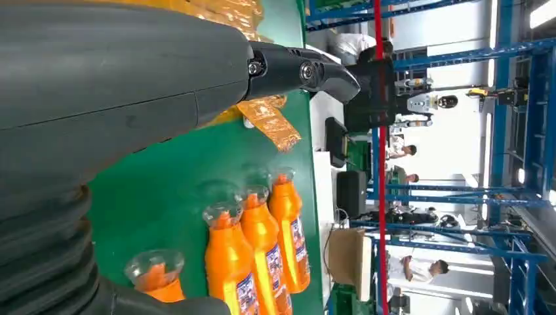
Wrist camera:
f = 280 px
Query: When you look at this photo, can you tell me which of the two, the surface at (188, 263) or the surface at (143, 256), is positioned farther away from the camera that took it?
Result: the surface at (188, 263)
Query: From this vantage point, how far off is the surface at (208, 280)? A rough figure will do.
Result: ~45 cm
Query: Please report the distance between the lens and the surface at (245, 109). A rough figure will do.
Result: ~51 cm
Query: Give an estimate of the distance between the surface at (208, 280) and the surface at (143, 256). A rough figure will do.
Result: ~14 cm
